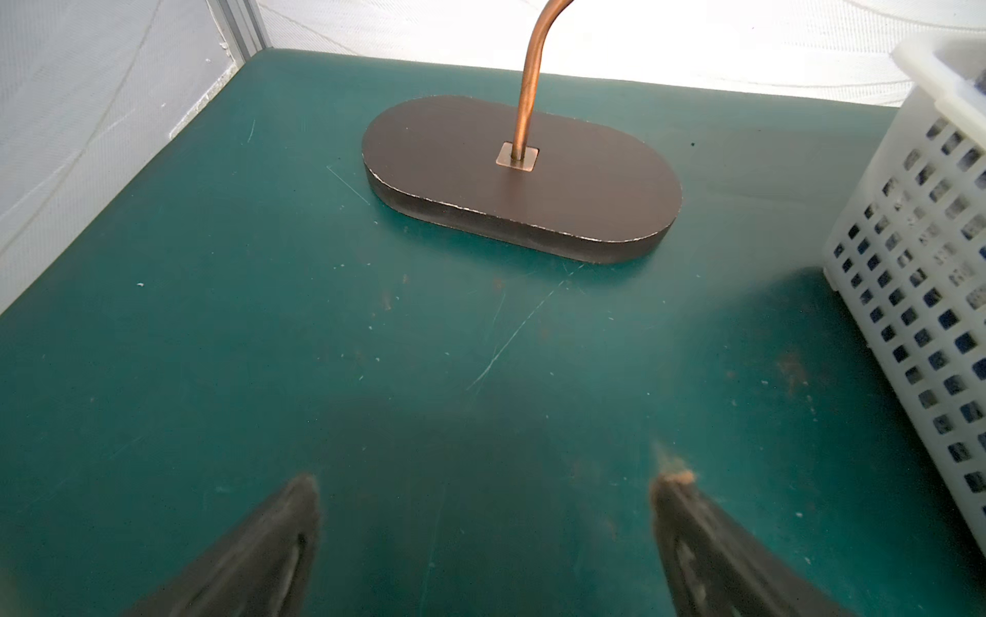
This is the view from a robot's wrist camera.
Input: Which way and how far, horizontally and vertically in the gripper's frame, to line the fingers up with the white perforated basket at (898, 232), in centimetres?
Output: You'd move 19.1 cm to the right and 4.3 cm up.
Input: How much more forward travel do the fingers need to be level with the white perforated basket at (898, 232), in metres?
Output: About 0.094 m, forward only.
